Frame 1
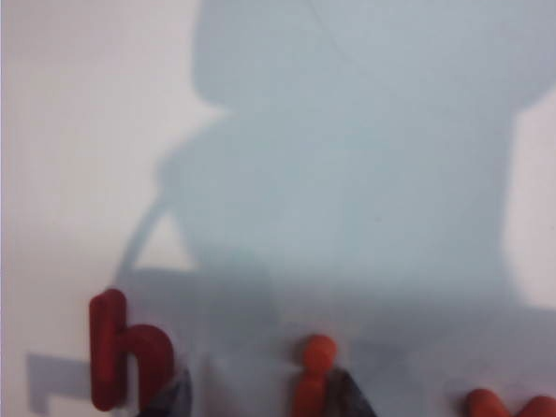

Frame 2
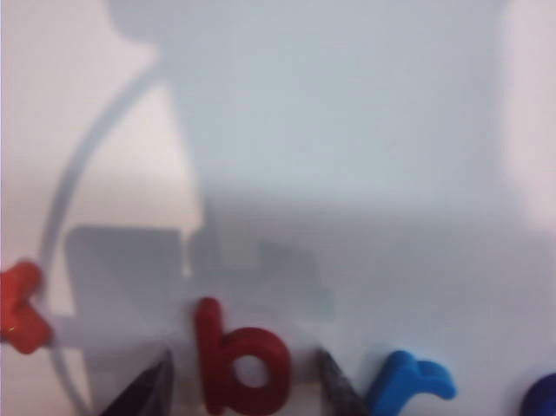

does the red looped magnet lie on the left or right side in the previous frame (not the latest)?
left
